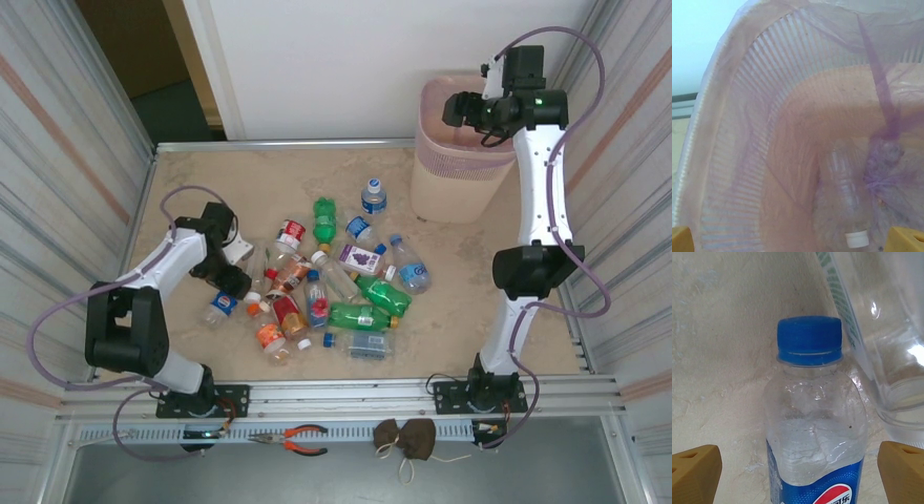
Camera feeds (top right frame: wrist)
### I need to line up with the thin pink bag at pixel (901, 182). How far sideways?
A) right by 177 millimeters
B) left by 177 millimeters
A

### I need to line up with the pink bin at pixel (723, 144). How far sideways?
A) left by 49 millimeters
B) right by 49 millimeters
A

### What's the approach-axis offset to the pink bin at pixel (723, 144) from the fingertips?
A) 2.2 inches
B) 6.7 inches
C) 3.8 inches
C

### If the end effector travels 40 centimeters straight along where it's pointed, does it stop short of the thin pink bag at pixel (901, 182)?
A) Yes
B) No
B

